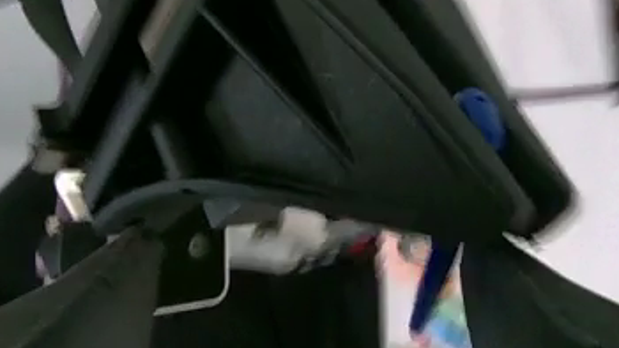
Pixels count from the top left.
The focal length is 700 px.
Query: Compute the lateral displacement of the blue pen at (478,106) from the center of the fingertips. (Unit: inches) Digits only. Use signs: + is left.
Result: -1.2
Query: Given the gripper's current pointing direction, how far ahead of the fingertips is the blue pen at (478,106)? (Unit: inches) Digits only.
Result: 0.3
